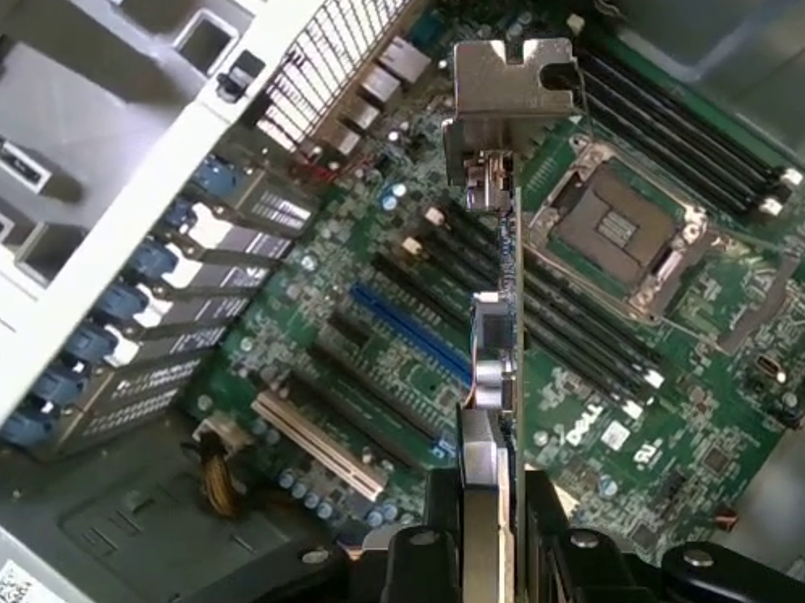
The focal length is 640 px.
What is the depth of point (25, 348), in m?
0.216
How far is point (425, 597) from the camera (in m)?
0.081
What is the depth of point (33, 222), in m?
0.387
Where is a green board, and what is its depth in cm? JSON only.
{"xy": [650, 479], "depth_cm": 34.8}
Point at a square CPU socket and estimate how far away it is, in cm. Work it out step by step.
Location: (613, 225)
Endpoints: (575, 197), (655, 257)
Size in the image = sqrt((655 - 575)**2 + (257 - 197)**2) = 100 px
Physical size ~ 5.6 cm
Depth = focal length * physical size / size in the image = 640 * 5.6 / 100 = 35.8 cm
